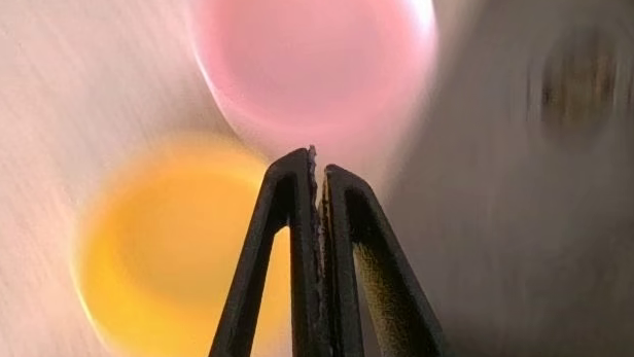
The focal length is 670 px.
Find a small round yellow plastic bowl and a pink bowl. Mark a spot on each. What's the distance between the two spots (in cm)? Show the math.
Small round yellow plastic bowl: at (165, 224), depth ≈ 38.2 cm
Pink bowl: at (315, 24), depth ≈ 38.2 cm
Difference in the image plane ≈ 14.3 cm
Depth difference = 38.2 - 38.2 = 0.0 cm
Distance = sqrt(difference in the image plane^2 + depth difference^2) = sqrt(14.3^2 + 0.0^2) = 14.3 cm
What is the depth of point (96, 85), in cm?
36.5
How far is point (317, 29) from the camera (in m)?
0.383
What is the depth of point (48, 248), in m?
0.377
